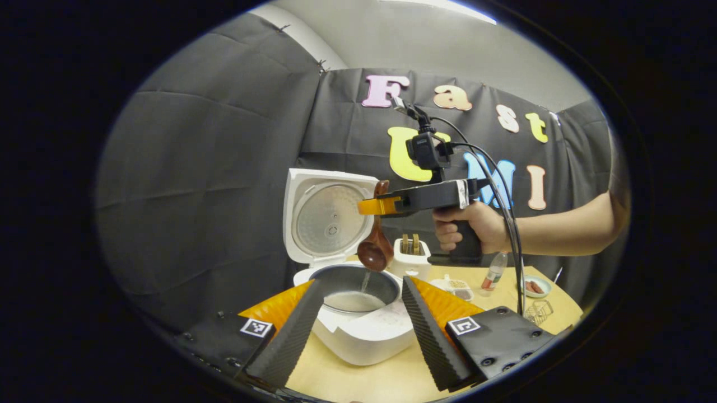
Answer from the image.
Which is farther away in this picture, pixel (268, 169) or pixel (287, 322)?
pixel (268, 169)

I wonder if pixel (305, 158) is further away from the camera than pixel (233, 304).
yep

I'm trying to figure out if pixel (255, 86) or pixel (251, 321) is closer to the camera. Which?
pixel (251, 321)

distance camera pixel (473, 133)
84.5 cm

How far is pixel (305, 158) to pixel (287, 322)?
111.0 cm

